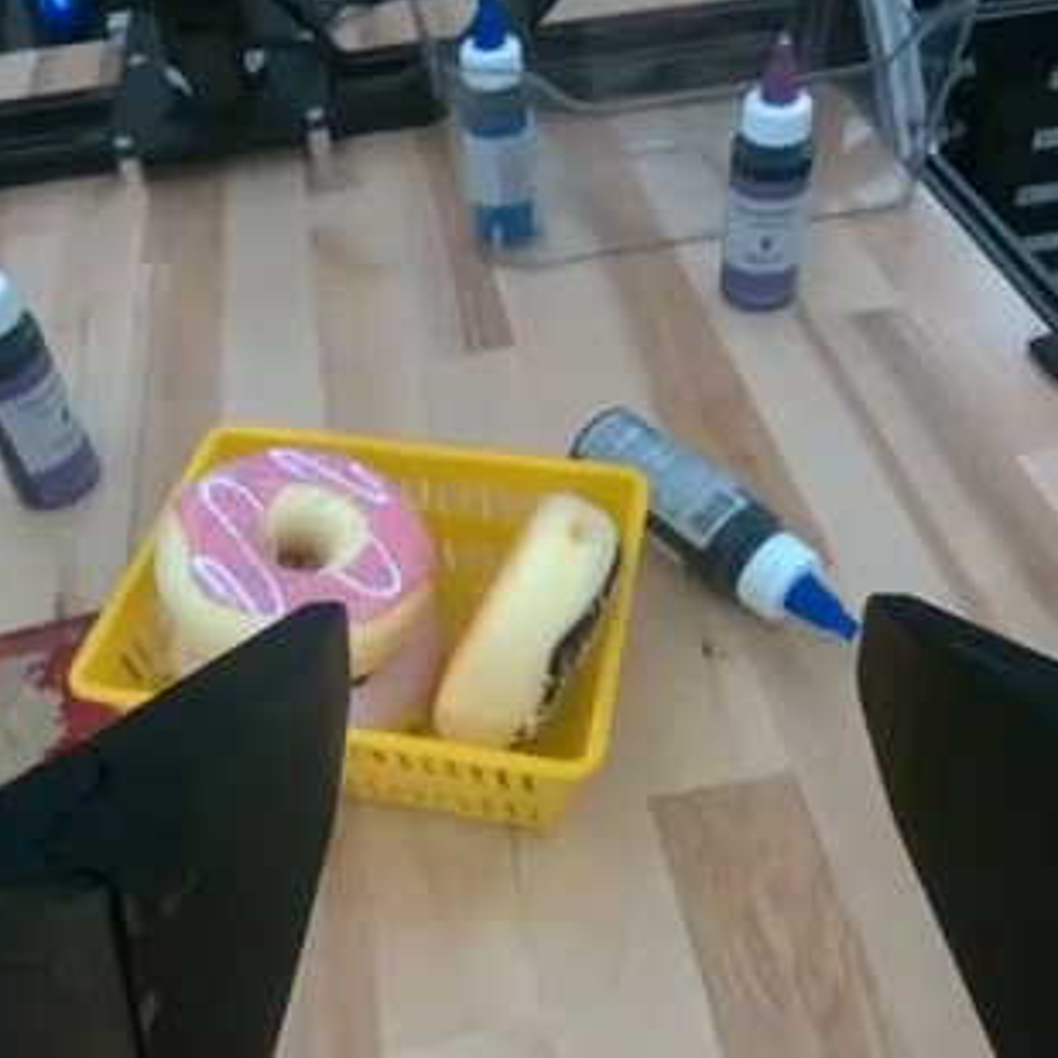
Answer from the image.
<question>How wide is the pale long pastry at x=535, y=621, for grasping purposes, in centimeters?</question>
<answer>Probably around 3.0 centimeters.</answer>
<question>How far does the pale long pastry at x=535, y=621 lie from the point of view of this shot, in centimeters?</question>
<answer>Roughly 29.8 centimeters from the viewpoint.</answer>
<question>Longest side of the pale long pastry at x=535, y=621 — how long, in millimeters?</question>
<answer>About 74 millimeters, I think.</answer>
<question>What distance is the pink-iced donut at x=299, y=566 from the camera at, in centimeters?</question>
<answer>It's roughly 34.6 centimeters from the lens.</answer>
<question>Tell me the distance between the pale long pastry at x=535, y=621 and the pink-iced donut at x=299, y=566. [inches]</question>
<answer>Around 3.5 inches, point to point.</answer>
